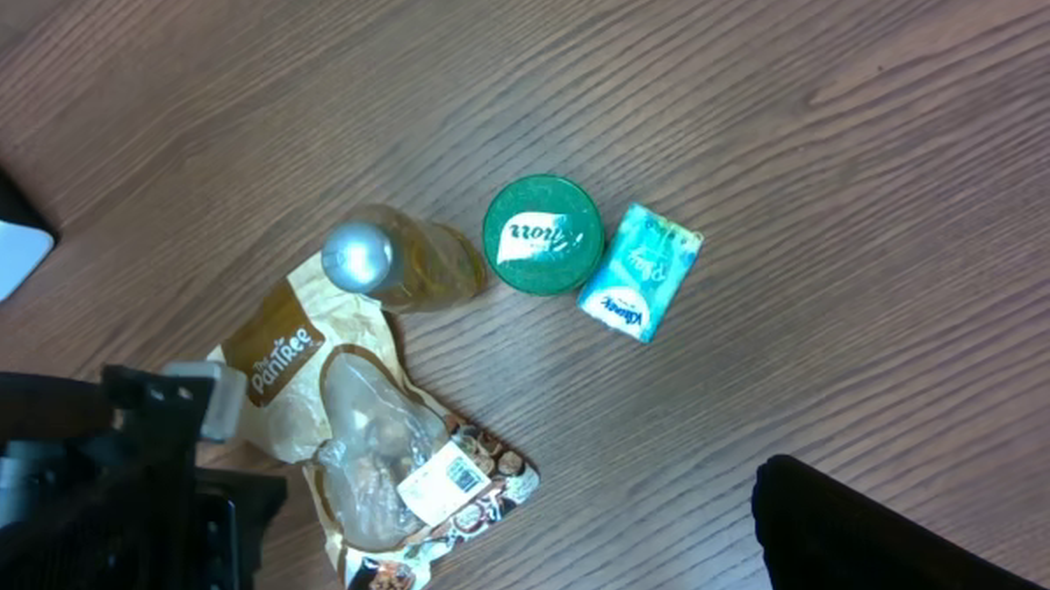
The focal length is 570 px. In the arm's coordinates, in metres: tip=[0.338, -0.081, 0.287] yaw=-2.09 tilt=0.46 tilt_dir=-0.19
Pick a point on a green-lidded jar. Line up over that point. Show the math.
Green-lidded jar: pixel (545, 234)
Spot straight below the gripper: (554, 327)
Error right in the image ≈ -0.001 m
Error up in the image ≈ 0.056 m
Image right, in the arm's axes = (cos(yaw), sin(yaw)) = (cos(-2.09), sin(-2.09)) = (-0.496, -0.868)
Image up, in the arm's axes = (-sin(yaw), cos(yaw)) = (0.868, -0.496)
Move = error right × image right + error up × image up = -0.001 × (-0.496, -0.868) + 0.056 × (0.868, -0.496) = (0.049, -0.027) m
New position = tip + move = (0.338, -0.081) + (0.049, -0.027) = (0.387, -0.108) m
Distance to move = √(0.049² + (-0.027)²) = 0.056 m
Lined up before moving (within 0.02 m)? 0.056 ≥ 0.02, so no
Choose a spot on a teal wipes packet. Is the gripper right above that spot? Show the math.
Teal wipes packet: pixel (631, 290)
Spot straight below the gripper: (554, 327)
Error right in the image ≈ 0.049 m
Error up in the image ≈ 0.026 m
Image right, in the arm's axes = (cos(yaw), sin(yaw)) = (cos(-2.09), sin(-2.09)) = (-0.496, -0.868)
Image up, in the arm's axes = (-sin(yaw), cos(yaw)) = (0.868, -0.496)
Move = error right × image right + error up × image up = 0.049 × (-0.496, -0.868) + 0.026 × (0.868, -0.496) = (-0.002, -0.055) m
New position = tip + move = (0.338, -0.081) + (-0.002, -0.055) = (0.336, -0.136) m
Distance to move = √((-0.002)² + (-0.055)²) = 0.055 m
Lined up (within 0.02 m)? 0.055 ≥ 0.02, so no
